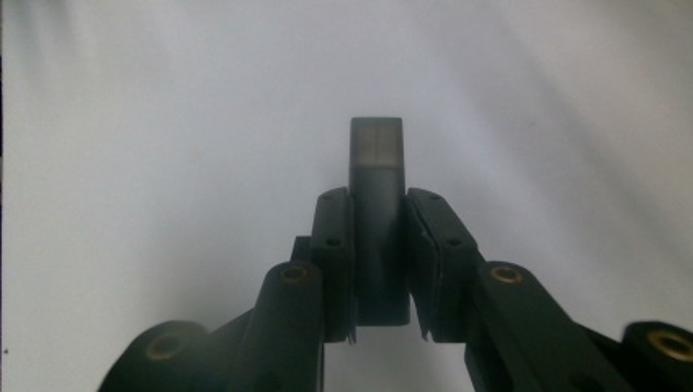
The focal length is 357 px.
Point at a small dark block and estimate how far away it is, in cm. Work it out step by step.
Location: (376, 221)
Opposite edges: (375, 117), (382, 326)
Span in pixels = sqrt((382 - 375)^2 + (326 - 117)^2) = 209 px
Physical span ≈ 6.4 cm
Depth = focal length * physical span / span in pixels = 357 * 6.4 / 209 = 10.9 cm
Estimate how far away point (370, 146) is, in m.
0.108
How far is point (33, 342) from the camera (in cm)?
15.3
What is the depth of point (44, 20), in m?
0.221
